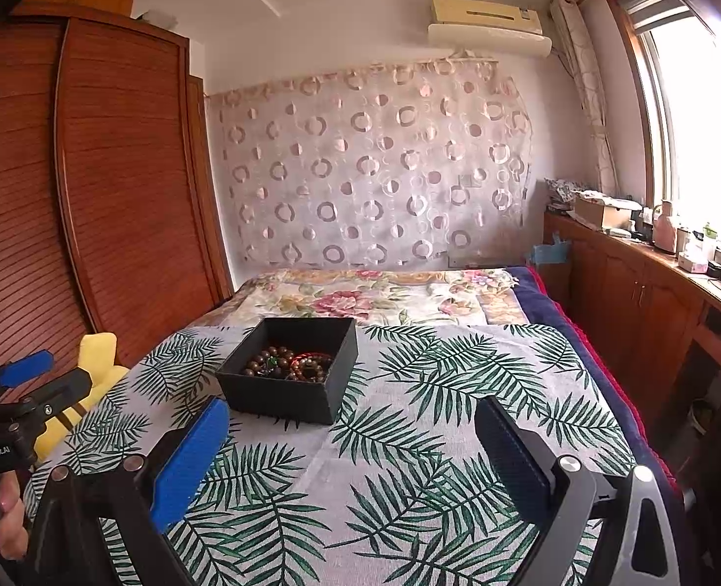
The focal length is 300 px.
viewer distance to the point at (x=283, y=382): 274 millimeters
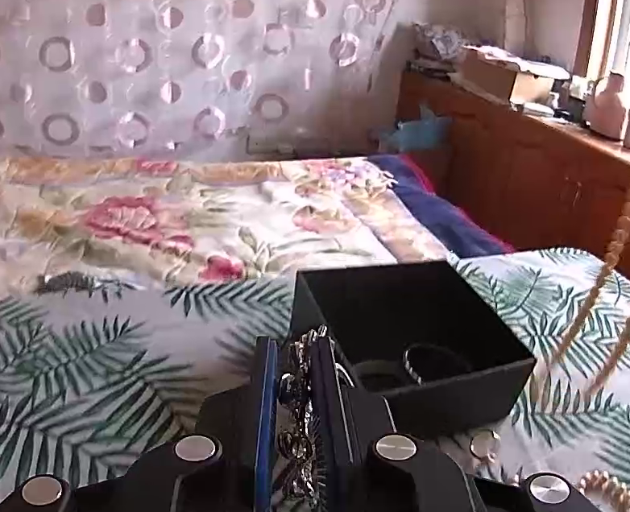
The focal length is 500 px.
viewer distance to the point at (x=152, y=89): 1939 millimeters
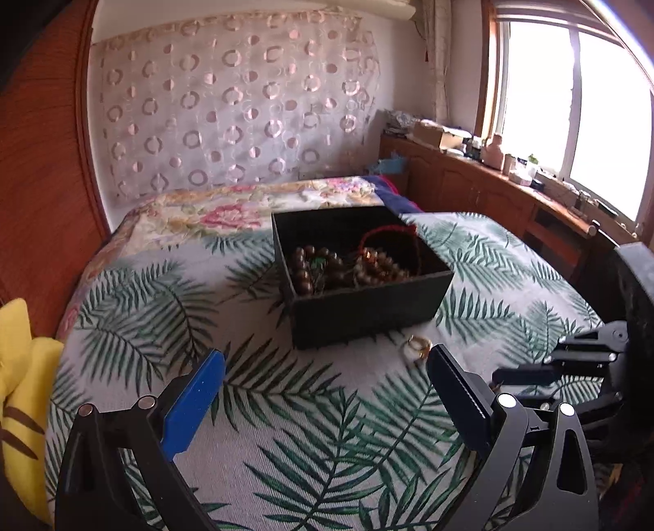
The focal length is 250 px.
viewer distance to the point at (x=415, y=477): 113 millimeters
